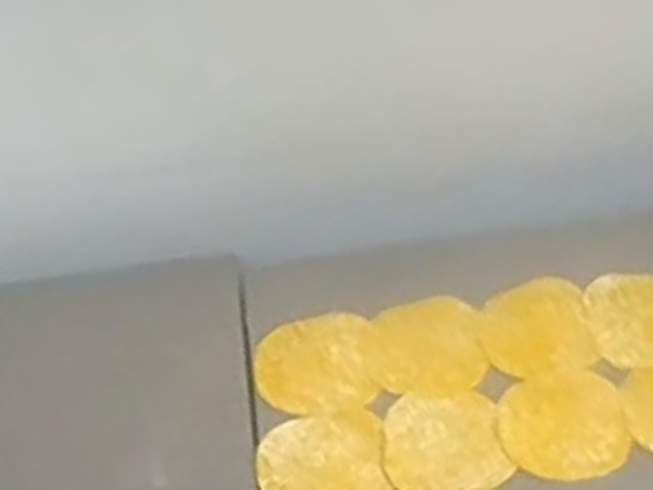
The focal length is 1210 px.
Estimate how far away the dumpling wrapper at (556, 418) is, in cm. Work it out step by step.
Endpoints: (498, 431), (629, 431)
Actual size ~ 8.0 cm
Size in the image = 629 - 498 = 131 px
Depth = focal length * actual size / size in the image = 1210 * 8.0 / 131 = 73.9 cm
